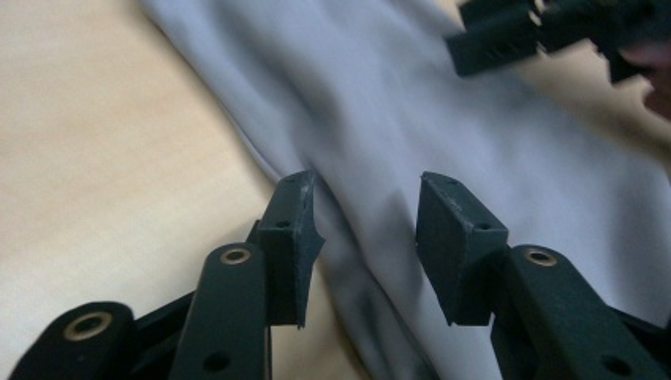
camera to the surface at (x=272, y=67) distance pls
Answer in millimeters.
163 mm, roughly.
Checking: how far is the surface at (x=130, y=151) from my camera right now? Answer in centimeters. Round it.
Depth: 15 cm.
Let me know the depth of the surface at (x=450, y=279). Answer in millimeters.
Looks like 80 mm.
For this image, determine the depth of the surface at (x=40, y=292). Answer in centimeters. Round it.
11 cm or so.
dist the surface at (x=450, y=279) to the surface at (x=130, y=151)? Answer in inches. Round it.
It's about 5 in.
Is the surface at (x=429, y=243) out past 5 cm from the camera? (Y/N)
Y
